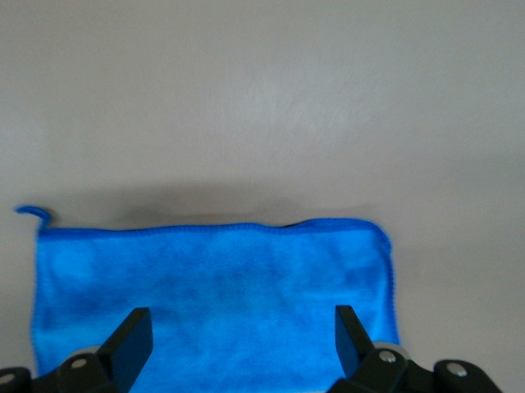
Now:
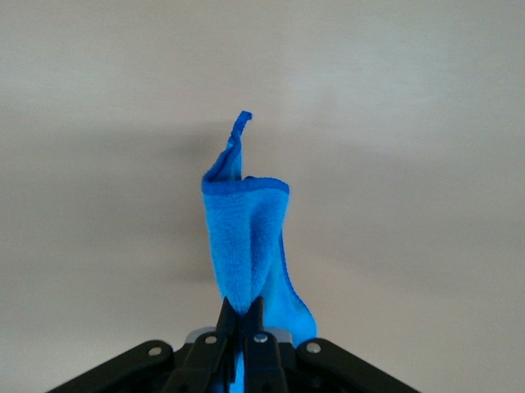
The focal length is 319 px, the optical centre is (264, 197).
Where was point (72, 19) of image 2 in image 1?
out of view
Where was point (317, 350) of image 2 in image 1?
on the gripper
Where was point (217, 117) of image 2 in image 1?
out of view
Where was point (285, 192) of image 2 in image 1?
moved
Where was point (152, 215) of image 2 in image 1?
out of view
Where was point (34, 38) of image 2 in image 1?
out of view
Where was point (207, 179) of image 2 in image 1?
moved
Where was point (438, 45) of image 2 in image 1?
out of view
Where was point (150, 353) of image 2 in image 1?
on the gripper
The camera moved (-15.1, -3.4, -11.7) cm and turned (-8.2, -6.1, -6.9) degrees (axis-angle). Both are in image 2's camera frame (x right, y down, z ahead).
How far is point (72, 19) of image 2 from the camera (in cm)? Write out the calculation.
Same point in image 1: out of view, so can't triangulate
Depth by eye: about 33.3 cm
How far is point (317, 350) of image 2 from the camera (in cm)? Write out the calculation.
Same point in image 1: it moves with the camera, so can't triangulate
Depth by eye: about 10.7 cm
